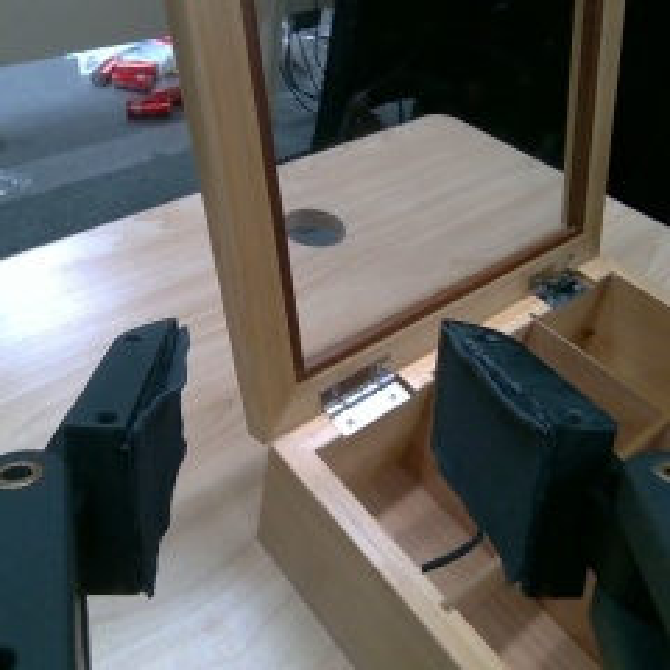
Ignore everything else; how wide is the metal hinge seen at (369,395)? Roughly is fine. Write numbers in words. Two centimetres.
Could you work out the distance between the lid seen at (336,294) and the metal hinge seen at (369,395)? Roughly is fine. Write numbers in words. Five centimetres.
